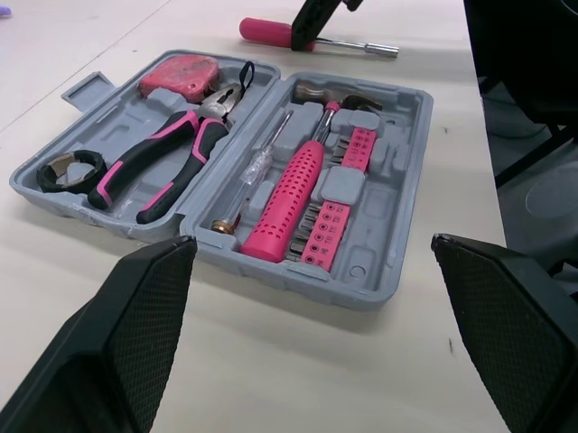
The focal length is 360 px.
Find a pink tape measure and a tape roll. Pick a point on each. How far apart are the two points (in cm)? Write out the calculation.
Pink tape measure: pixel (181, 74), depth ≈ 30.1 cm
Tape roll: pixel (68, 170), depth ≈ 23.8 cm
Gap across the image ≈ 10.8 cm
Depth gap = 30.1 - 23.8 = 6.3 cm
Total distance = sqrt(gap across the image^2 + depth gap^2) = sqrt(10.8^2 + 6.3^2) = 12.5 cm
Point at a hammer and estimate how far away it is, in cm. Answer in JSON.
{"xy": [289, 193], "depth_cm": 20.9}
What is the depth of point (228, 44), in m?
0.39
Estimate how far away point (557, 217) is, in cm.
31.0
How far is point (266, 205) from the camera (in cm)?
21.4
